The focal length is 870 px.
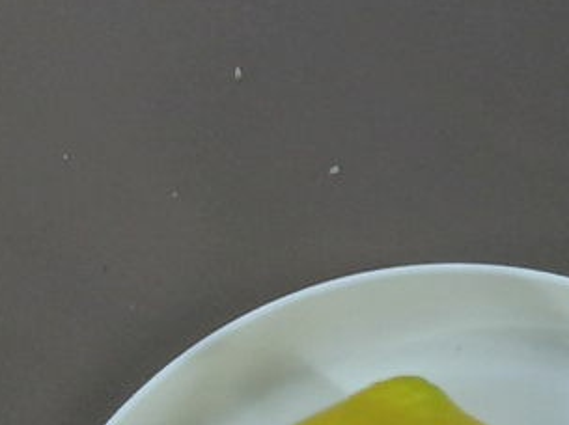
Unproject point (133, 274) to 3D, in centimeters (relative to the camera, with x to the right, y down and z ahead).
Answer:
(-3.4, 1.4, 20.3)

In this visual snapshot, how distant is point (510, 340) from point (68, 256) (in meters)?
0.102

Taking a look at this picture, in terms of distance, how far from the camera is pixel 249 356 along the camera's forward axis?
0.181 meters

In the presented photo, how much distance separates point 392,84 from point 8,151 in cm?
9.2

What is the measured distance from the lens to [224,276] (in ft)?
0.654

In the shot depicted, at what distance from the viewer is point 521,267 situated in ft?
0.617

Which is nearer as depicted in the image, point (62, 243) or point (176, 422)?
point (176, 422)

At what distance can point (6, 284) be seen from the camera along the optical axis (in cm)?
20.8

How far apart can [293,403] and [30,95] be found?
0.097 metres

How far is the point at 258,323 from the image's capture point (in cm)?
17.8

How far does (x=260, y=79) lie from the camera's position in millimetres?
204

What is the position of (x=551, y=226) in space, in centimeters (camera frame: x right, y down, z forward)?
(5.9, 0.3, 18.8)

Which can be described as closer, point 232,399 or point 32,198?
point 232,399

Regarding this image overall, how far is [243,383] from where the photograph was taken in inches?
7.22

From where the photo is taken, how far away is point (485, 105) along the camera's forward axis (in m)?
0.194

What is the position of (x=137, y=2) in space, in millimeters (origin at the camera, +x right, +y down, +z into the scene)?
(-35, -51, 212)

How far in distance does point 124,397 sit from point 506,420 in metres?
0.085

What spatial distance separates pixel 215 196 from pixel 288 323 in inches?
1.53

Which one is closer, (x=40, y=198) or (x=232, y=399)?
(x=232, y=399)

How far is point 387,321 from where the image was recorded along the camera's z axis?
180mm

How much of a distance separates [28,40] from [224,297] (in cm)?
7.9
